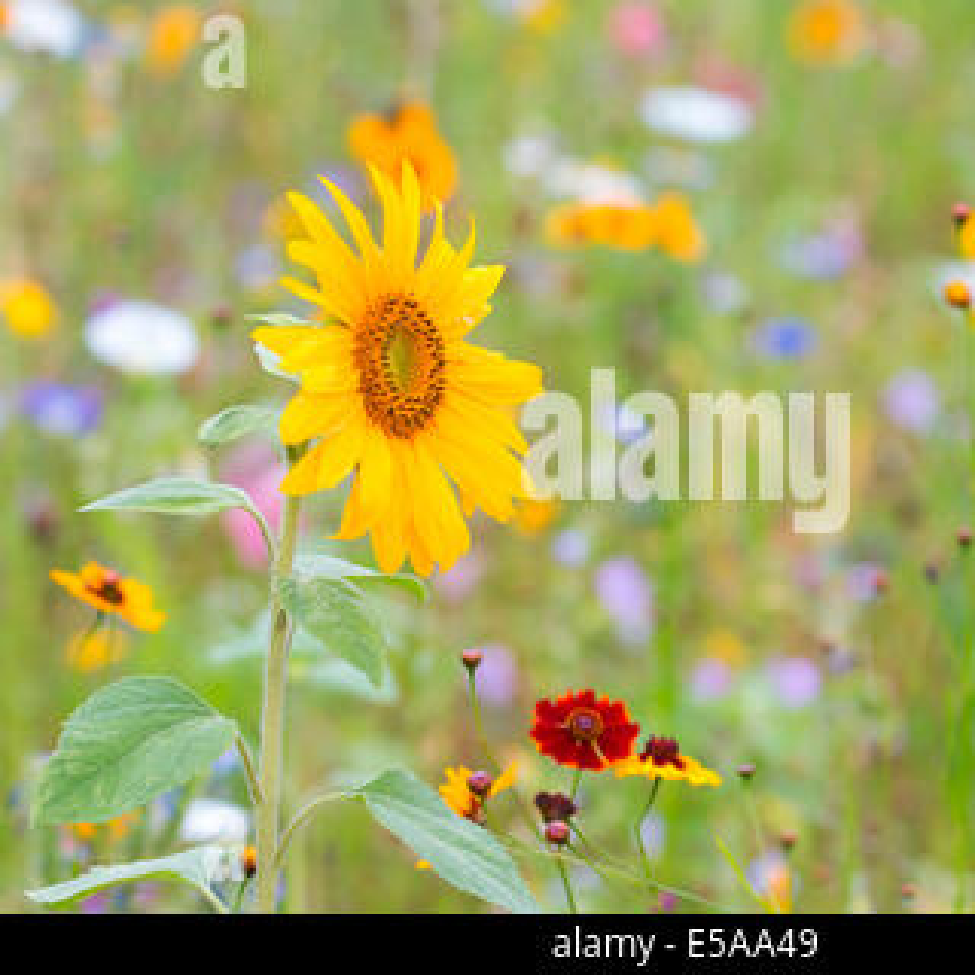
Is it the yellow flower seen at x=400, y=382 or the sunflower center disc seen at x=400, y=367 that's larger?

yellow flower

